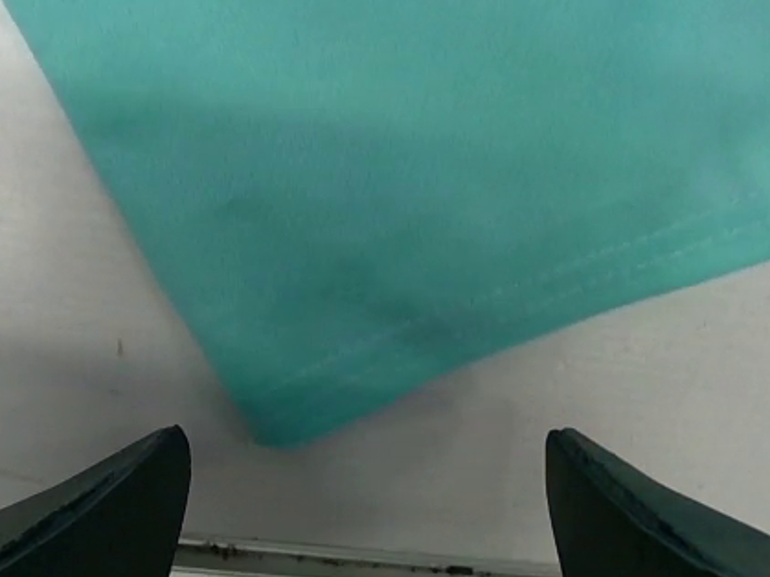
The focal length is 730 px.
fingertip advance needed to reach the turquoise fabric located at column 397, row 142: 1.5 in.
